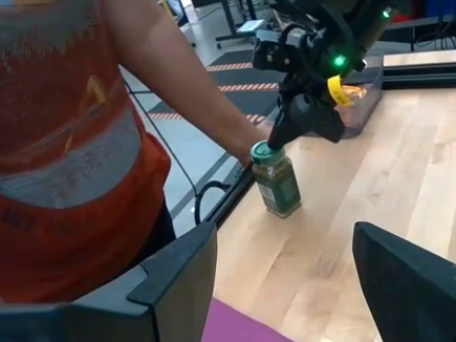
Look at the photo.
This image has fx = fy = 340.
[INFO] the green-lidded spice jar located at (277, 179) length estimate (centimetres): 11
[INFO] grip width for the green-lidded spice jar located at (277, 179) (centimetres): 6
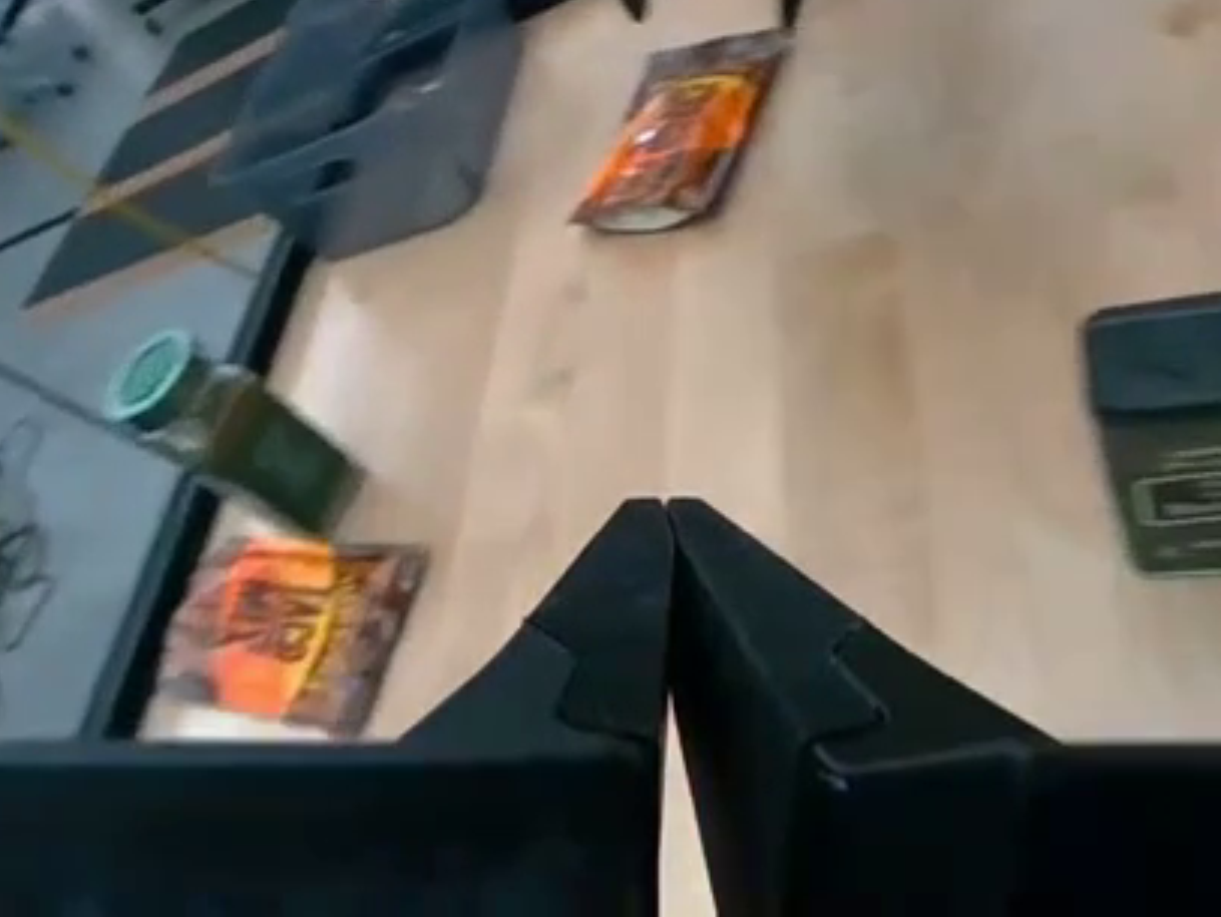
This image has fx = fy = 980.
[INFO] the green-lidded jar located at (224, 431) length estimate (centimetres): 11
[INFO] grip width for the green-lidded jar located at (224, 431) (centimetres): 5
